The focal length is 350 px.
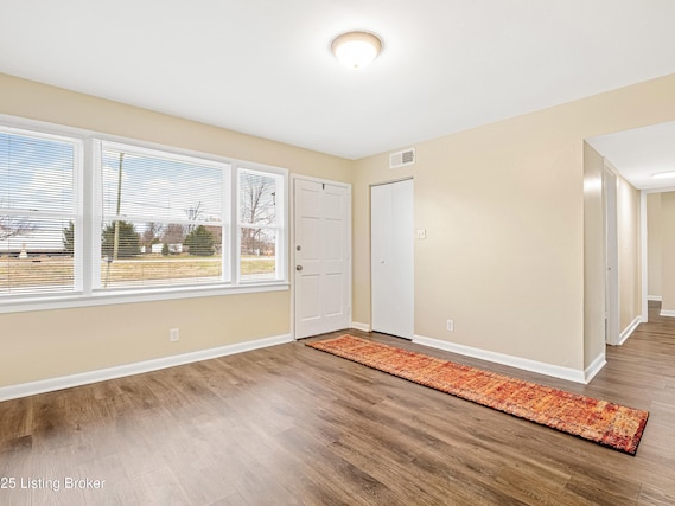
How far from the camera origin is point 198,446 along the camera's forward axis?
7.24 ft

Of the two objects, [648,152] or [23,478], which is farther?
[648,152]

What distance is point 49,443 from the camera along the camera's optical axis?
226 cm

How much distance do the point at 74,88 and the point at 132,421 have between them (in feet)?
9.23

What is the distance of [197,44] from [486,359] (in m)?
3.88

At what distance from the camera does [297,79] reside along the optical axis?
2896mm

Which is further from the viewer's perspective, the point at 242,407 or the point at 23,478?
the point at 242,407

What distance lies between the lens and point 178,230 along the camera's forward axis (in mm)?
3854

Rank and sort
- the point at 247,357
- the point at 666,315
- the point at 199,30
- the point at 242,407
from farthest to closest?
the point at 666,315 > the point at 247,357 > the point at 242,407 > the point at 199,30

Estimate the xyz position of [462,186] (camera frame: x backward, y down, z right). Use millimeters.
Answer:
(-3995, -768, 1445)

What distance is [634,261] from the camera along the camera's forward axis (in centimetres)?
509

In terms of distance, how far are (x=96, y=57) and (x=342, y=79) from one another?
5.93 ft

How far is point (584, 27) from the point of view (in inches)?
82.6

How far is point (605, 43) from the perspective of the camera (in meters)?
2.24

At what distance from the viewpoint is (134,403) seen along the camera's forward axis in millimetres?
2820

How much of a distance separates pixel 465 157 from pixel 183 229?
3252 mm

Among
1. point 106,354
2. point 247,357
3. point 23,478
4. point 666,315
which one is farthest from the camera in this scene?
point 666,315

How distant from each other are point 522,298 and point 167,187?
3855 mm

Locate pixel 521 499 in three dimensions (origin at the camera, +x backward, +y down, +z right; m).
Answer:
(-1.65, 1.19, 0.89)

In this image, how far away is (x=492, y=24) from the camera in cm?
211

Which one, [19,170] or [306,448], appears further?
[19,170]

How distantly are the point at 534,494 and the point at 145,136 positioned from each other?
13.6ft

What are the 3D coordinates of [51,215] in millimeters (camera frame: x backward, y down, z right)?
(-3110, -325, -2437)
